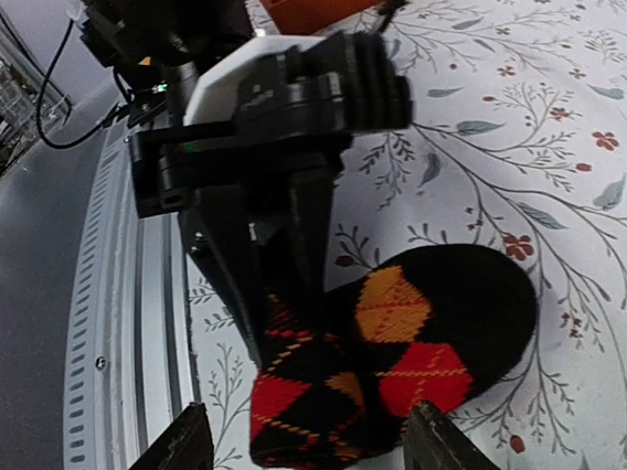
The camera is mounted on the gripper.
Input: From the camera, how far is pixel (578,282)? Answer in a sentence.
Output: Pixel (578,282) lies at roughly 0.145 meters from the camera.
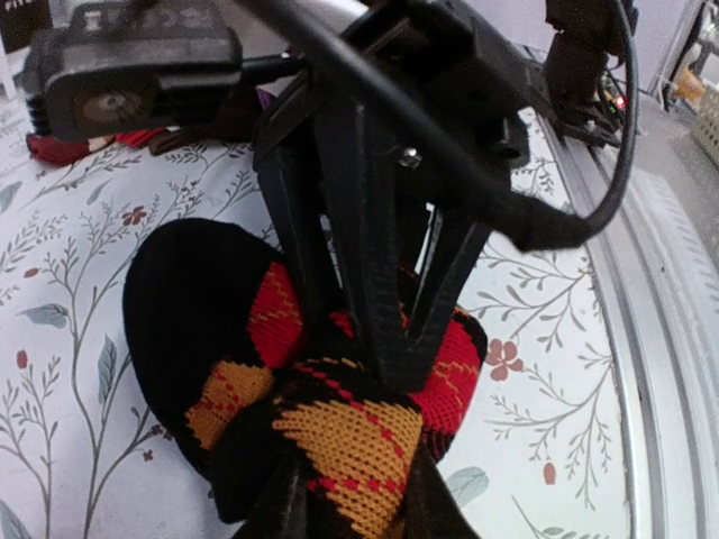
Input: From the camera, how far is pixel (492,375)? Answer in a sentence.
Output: Pixel (492,375) lies at roughly 0.136 meters from the camera.
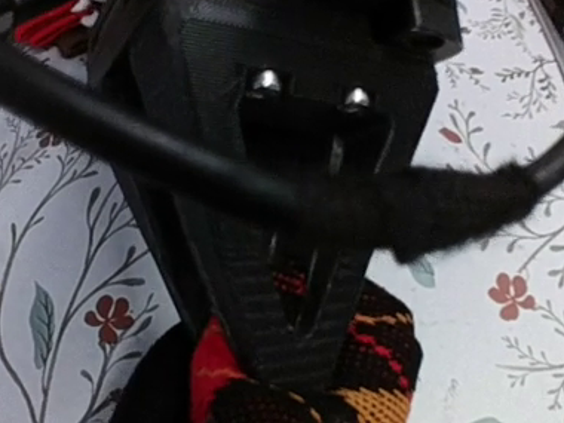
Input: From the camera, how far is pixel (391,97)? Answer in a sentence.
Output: Pixel (391,97) lies at roughly 0.102 meters from the camera.
